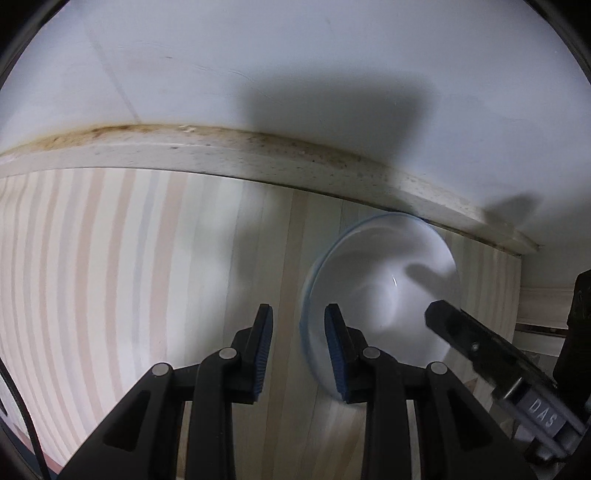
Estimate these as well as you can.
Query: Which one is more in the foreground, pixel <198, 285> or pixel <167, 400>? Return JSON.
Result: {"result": "pixel <167, 400>"}
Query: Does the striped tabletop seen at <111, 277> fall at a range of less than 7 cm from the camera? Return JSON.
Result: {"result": false}
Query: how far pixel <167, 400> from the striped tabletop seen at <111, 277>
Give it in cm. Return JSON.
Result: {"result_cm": 14.8}
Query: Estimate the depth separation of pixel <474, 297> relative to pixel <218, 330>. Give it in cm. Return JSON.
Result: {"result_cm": 7.9}
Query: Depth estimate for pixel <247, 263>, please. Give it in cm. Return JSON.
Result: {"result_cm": 17.2}
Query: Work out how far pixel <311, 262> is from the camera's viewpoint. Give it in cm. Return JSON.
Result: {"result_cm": 18.4}
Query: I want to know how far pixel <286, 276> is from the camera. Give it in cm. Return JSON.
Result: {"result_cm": 17.9}
